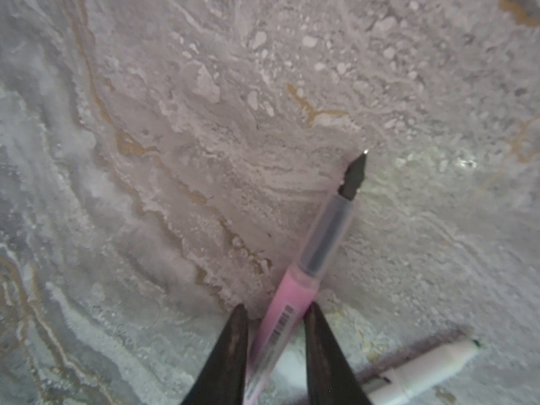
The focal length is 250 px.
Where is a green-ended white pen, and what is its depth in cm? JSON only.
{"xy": [409, 379], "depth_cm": 9.3}
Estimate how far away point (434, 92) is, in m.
0.079
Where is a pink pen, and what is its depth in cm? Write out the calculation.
Location: (298, 288)
Opposite edges: (287, 269), (319, 285)
Size in the image = sqrt((319 - 287)^2 + (285 - 269)^2) = 36 px
Real size: about 1.2 cm
Depth = focal length * real size / size in the image = 250 * 1.2 / 36 = 8.3 cm
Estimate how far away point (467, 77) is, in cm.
7.7
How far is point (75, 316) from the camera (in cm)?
10.3
